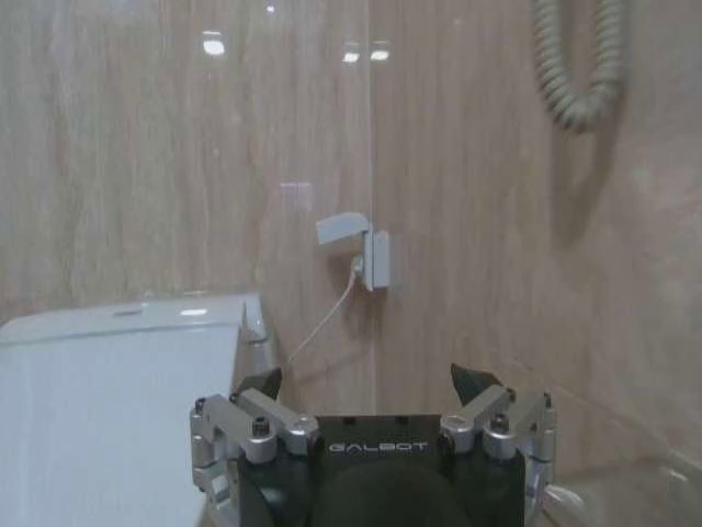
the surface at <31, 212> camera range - 30.6 inches
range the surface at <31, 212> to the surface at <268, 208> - 20.3 inches
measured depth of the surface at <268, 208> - 33.4 inches
